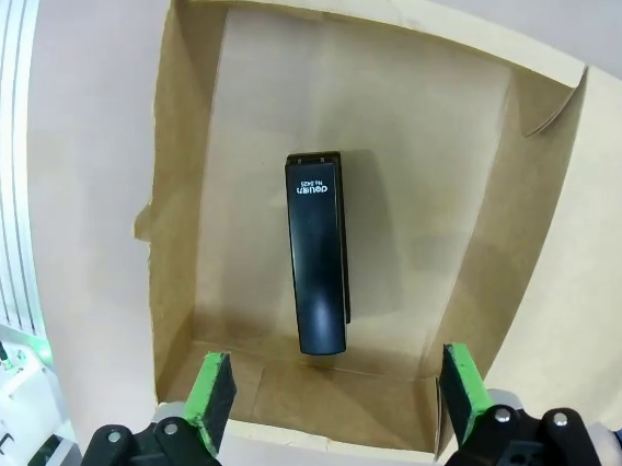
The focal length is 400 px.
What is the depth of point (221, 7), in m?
0.197
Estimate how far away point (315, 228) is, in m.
0.214
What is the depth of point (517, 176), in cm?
19.8
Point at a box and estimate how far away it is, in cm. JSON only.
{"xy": [187, 194], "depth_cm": 22.3}
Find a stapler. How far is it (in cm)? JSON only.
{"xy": [319, 253], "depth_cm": 21.7}
